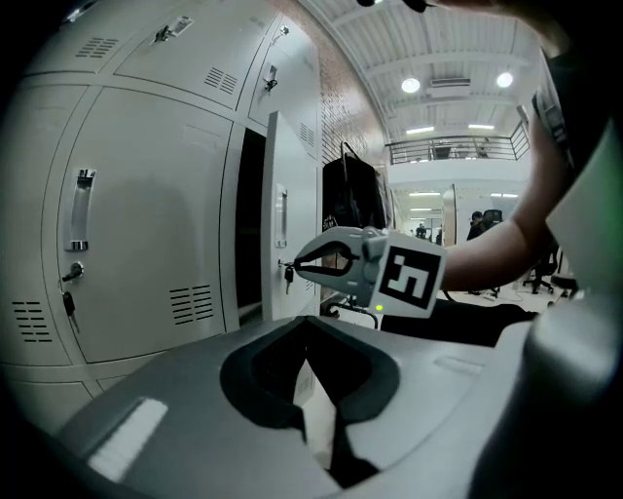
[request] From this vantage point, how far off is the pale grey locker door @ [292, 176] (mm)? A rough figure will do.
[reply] 287mm
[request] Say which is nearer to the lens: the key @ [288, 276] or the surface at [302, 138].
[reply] the key @ [288, 276]
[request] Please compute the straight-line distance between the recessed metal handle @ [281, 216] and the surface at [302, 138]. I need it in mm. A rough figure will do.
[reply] 354mm
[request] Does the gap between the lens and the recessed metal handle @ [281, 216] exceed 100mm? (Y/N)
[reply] Y
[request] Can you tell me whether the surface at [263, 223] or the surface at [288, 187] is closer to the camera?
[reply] the surface at [263, 223]
